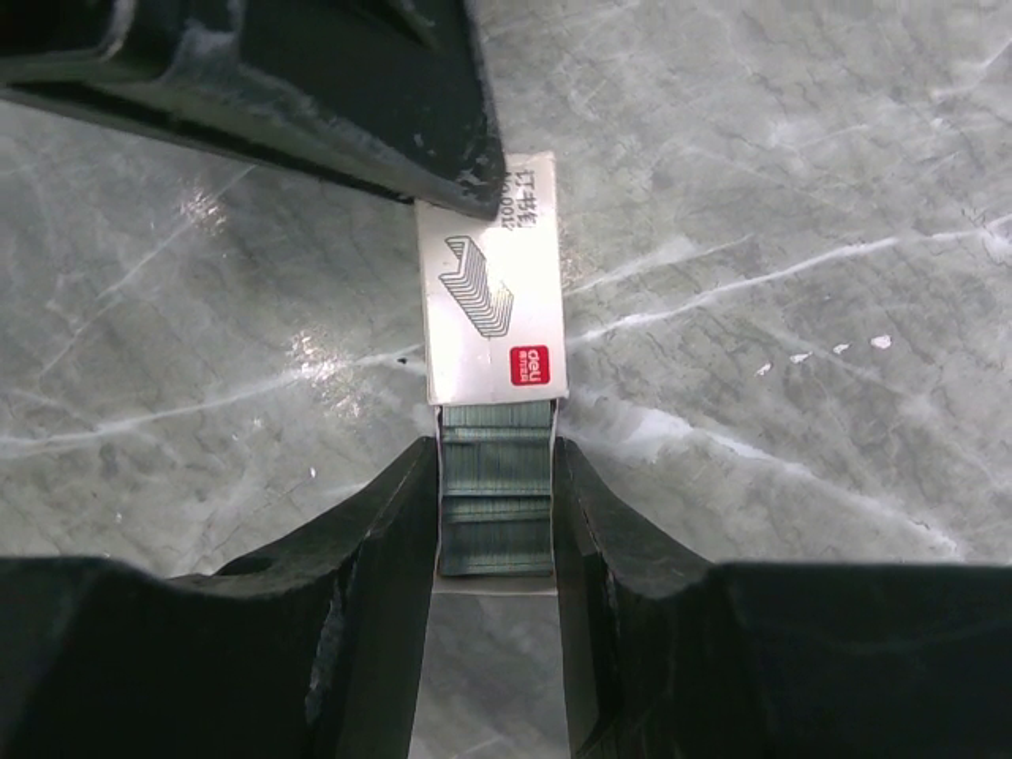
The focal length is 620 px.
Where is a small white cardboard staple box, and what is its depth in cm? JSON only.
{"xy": [490, 275], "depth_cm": 13.6}
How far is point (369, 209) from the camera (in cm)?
14.9
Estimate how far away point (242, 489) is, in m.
0.153
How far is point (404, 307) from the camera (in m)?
0.151
